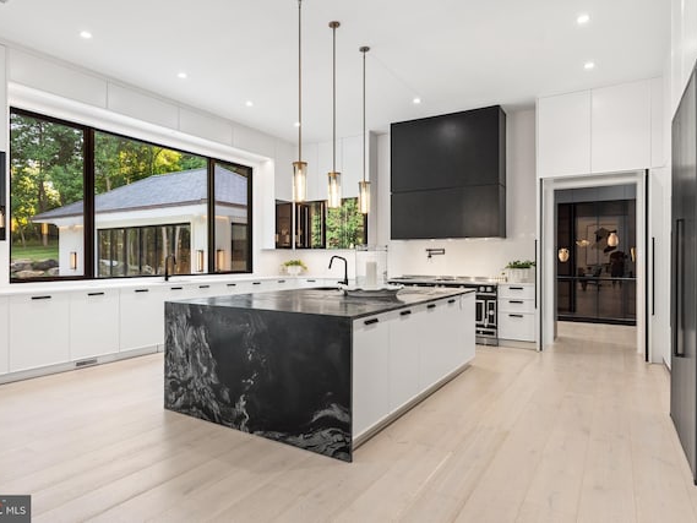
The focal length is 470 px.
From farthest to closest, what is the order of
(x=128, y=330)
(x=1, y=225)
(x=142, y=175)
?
(x=142, y=175) → (x=128, y=330) → (x=1, y=225)

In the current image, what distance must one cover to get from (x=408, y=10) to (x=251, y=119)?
3.36 meters

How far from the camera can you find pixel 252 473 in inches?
94.5

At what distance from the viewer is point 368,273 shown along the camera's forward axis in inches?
147

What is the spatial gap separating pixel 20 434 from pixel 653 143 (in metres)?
6.32

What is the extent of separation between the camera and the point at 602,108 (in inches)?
215

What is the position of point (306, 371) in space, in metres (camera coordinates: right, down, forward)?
(-0.24, 0.63, 2.67)

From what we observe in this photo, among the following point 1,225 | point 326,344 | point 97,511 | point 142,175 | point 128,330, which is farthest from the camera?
point 142,175

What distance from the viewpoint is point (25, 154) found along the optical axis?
188 inches

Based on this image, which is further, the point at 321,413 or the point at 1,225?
the point at 1,225

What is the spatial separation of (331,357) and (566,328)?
5.89 m

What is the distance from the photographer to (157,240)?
635cm

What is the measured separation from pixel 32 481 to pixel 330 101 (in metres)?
4.93

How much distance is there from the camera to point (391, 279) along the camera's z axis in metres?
6.76

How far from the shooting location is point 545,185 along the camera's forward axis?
593 cm

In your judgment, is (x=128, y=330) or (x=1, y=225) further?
(x=128, y=330)

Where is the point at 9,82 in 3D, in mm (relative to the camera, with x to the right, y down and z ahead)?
(-3135, -1652, 4263)

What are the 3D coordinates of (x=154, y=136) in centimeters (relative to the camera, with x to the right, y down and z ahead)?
(-248, -160, 596)

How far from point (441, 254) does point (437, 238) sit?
0.53 metres

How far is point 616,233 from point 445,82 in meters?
4.48

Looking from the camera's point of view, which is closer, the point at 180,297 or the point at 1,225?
the point at 1,225

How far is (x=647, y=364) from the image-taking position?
4.98 metres

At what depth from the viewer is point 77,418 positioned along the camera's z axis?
3205 millimetres
